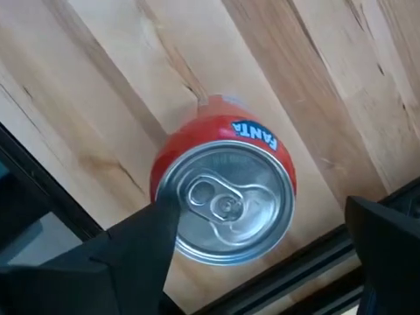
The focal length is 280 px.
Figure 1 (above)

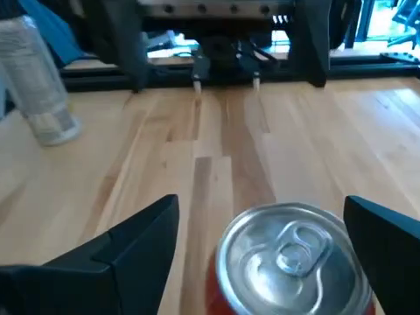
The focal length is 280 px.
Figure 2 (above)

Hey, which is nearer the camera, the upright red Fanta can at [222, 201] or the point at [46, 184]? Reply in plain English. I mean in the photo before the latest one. The upright red Fanta can at [222, 201] is closest.
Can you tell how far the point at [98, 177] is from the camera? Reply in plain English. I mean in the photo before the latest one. 0.241m from the camera.
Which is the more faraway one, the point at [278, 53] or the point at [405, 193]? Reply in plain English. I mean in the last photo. The point at [278, 53] is deeper.
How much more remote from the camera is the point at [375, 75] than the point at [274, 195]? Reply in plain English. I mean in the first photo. The gap is 0.100m.
